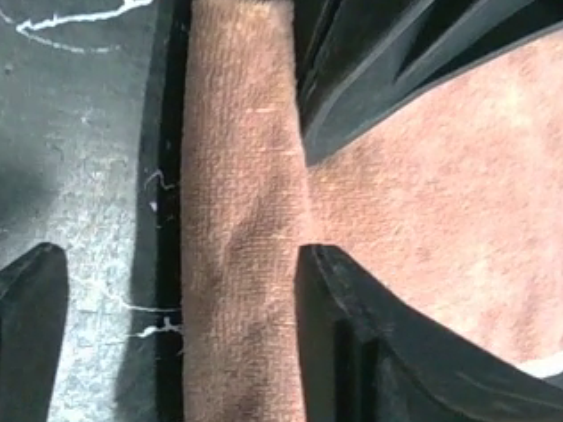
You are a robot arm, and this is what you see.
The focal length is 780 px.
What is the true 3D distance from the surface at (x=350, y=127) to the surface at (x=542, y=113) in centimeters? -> 9.4cm.
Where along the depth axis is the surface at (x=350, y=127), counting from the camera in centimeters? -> 20.7cm.
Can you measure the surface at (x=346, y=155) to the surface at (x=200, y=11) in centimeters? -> 6.1cm.
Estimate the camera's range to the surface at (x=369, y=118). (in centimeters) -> 20.8cm.
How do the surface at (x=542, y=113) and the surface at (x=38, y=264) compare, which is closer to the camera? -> The surface at (x=38, y=264).
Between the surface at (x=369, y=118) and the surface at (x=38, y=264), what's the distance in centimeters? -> 11.1cm.
